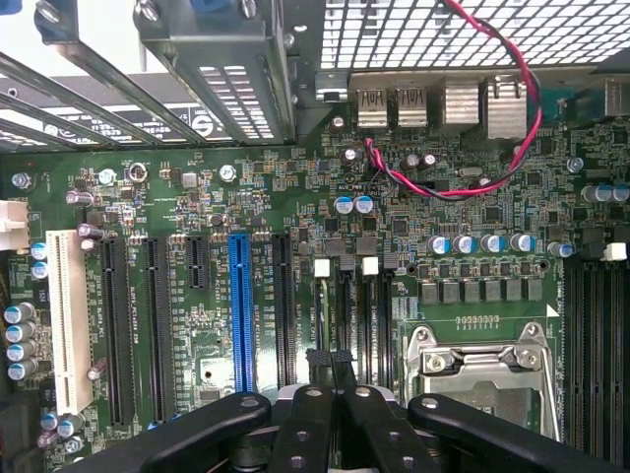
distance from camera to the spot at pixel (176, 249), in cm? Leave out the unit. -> 19.0
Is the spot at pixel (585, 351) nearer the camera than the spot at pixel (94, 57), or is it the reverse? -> spot at pixel (94, 57)
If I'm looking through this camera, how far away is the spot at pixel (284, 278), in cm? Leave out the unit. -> 18.6
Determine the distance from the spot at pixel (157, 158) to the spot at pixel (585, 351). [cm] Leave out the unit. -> 23.4
